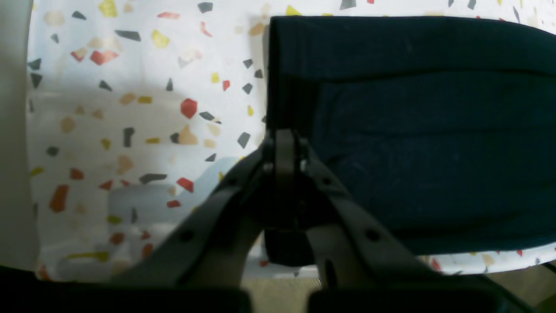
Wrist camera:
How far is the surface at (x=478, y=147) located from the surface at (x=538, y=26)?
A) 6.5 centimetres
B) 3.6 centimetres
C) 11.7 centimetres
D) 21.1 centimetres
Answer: C) 11.7 centimetres
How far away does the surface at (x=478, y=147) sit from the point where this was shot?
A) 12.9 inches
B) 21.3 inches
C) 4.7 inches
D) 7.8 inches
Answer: D) 7.8 inches
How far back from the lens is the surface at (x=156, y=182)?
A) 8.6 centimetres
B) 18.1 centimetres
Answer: B) 18.1 centimetres
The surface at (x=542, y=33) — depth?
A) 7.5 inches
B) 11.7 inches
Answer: A) 7.5 inches
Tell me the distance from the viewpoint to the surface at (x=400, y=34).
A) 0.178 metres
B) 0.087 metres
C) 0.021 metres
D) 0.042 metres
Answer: A) 0.178 metres
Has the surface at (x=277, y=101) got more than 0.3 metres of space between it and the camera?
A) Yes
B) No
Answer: B) No
